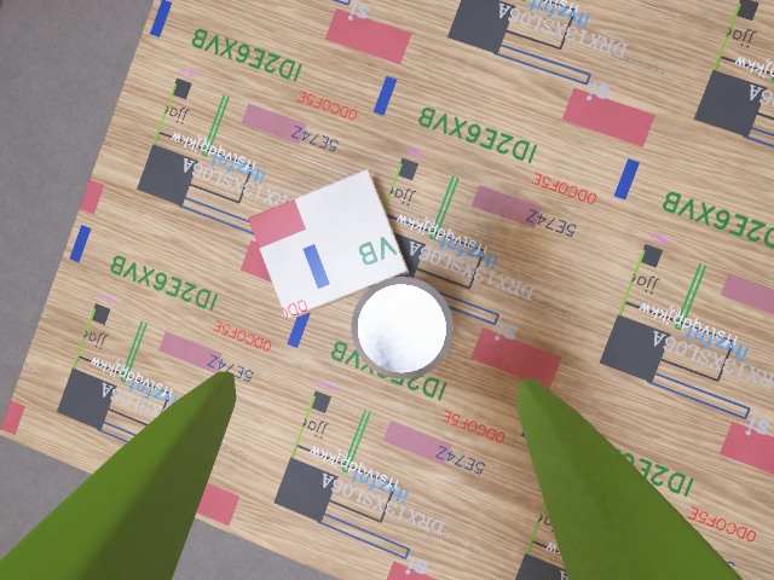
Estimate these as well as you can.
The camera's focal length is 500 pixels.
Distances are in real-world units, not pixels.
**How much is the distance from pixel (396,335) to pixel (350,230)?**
12.0cm

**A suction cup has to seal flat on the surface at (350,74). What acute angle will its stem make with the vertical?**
0 deg

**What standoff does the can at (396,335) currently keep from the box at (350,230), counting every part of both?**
0.4cm

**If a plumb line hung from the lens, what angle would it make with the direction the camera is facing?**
5 deg

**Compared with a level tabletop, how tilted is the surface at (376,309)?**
0 deg

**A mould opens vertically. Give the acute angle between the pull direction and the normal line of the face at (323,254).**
0 deg

